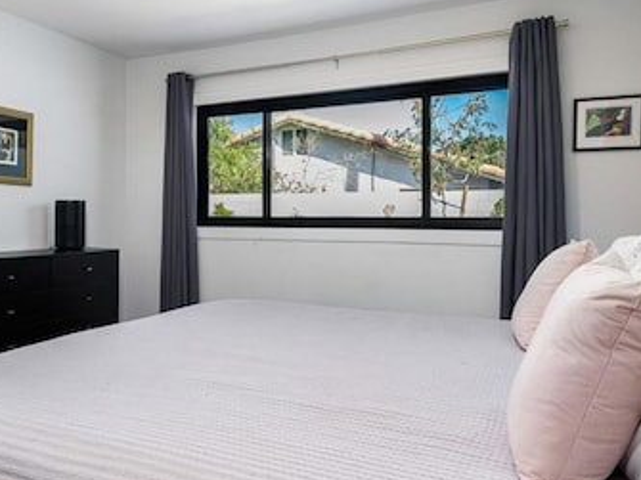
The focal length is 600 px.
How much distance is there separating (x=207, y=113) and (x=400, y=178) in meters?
1.62

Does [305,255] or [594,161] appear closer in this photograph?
[594,161]

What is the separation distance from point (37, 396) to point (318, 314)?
1616mm

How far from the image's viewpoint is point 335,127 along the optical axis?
433 cm

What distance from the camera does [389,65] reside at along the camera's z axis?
159 inches

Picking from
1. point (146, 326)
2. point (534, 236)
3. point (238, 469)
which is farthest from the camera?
point (534, 236)

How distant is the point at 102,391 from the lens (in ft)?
4.89

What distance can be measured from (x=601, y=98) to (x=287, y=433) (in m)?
3.06

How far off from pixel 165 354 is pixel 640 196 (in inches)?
113

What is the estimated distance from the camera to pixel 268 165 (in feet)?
14.8

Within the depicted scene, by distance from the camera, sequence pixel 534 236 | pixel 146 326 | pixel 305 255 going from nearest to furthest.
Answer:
pixel 146 326 < pixel 534 236 < pixel 305 255

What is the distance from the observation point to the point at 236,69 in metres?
4.47

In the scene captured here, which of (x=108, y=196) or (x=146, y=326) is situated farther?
(x=108, y=196)

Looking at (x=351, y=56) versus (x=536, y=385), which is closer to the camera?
(x=536, y=385)

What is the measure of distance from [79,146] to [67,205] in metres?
0.65

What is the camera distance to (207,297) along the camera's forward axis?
4.61 metres

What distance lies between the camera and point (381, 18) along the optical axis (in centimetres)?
402

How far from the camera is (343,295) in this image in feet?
13.8

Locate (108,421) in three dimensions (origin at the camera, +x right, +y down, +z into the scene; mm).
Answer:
(-467, 398, 1275)

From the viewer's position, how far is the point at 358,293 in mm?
4153

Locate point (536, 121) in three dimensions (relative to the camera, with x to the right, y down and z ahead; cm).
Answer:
(119, -67, 360)

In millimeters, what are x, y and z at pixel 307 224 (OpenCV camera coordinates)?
(-115, -113, 4347)

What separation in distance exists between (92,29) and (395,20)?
6.88ft
